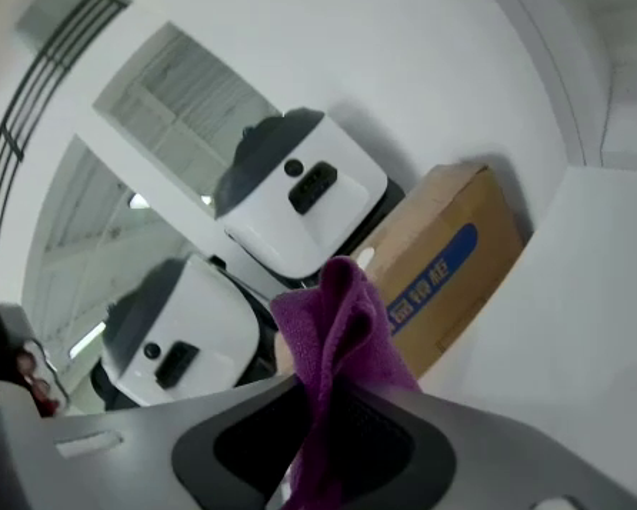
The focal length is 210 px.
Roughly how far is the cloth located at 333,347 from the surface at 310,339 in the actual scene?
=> 1.1 cm.
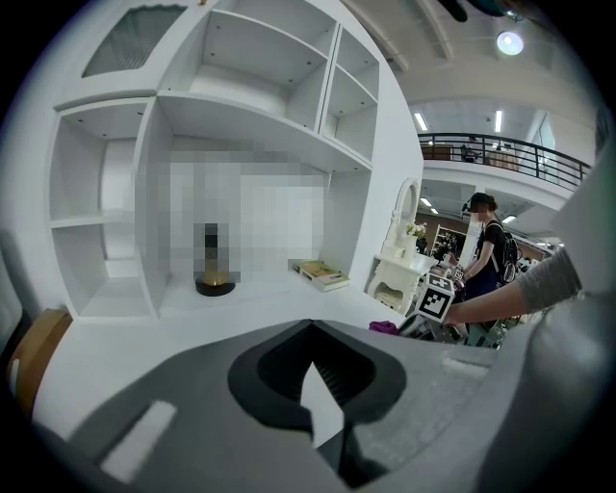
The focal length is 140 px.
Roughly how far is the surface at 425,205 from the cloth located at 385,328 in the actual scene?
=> 572.3 cm.
